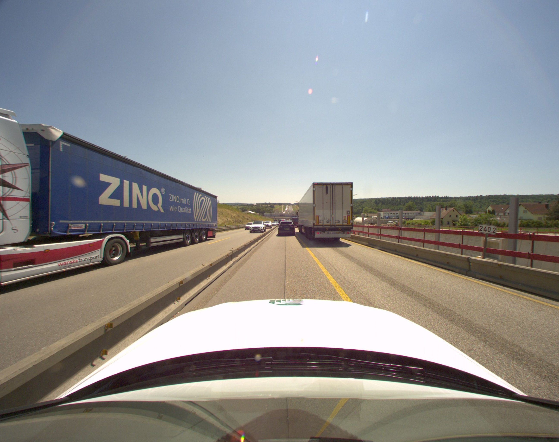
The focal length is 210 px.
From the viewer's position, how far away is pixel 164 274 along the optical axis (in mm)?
6173

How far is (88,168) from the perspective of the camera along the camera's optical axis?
256 inches

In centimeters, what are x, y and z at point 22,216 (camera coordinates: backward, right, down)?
(-488, -610, -7)

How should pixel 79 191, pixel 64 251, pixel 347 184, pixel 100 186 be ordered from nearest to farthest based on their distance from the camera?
1. pixel 64 251
2. pixel 79 191
3. pixel 100 186
4. pixel 347 184

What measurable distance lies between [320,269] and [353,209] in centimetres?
775

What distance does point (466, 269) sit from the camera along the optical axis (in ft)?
19.0

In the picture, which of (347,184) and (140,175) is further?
(347,184)

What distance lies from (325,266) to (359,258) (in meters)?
2.19

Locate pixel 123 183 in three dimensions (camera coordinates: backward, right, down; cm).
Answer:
(-795, -610, -136)

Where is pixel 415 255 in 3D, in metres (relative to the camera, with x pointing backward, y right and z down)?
(-8.13, 5.12, 1.36)

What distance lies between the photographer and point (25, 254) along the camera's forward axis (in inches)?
200

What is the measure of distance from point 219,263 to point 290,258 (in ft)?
10.6

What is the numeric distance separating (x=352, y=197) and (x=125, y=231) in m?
11.8

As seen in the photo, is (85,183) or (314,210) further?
(314,210)

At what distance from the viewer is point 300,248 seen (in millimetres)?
11706

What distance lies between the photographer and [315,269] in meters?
6.51

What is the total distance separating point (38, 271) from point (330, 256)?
8919 millimetres

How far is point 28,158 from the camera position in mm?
5057

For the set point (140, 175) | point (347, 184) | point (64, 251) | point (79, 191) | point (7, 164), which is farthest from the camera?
point (347, 184)

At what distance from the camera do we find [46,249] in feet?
17.6

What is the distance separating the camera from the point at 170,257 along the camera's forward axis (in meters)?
8.84

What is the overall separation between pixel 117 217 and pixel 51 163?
252 cm

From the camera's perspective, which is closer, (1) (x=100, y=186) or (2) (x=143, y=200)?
(1) (x=100, y=186)
